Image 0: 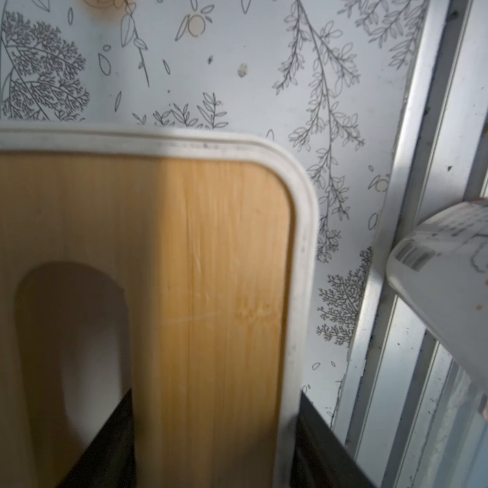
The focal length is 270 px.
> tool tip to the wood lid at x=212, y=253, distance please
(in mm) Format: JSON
{"estimate_mm": 54}
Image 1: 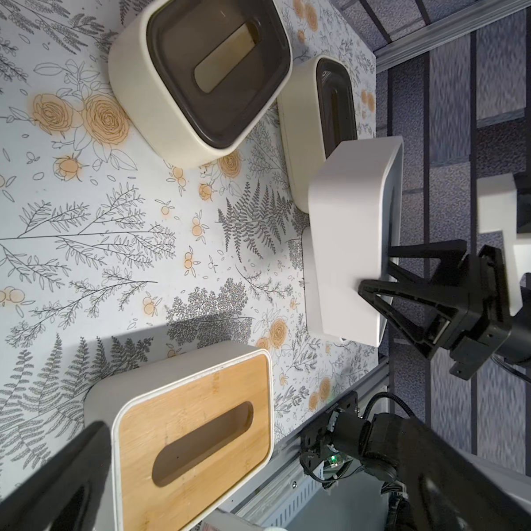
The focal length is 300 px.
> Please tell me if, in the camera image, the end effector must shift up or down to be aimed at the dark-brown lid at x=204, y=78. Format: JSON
{"estimate": "up"}
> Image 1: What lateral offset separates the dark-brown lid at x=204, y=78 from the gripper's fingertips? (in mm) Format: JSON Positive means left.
{"left_mm": 41}
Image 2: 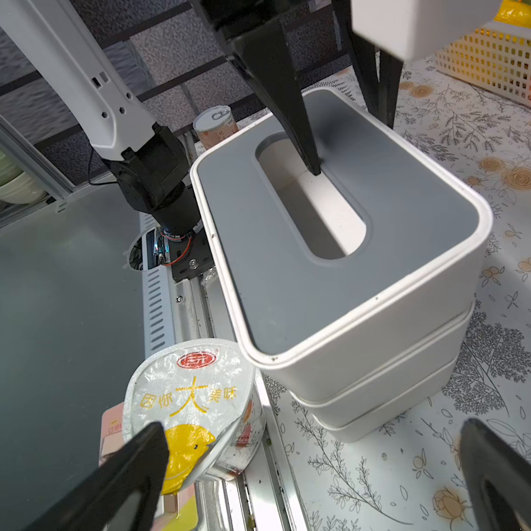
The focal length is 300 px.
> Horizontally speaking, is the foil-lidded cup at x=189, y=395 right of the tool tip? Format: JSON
{"estimate": false}
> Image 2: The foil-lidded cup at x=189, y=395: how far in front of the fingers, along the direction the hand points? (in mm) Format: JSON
{"estimate_mm": 87}
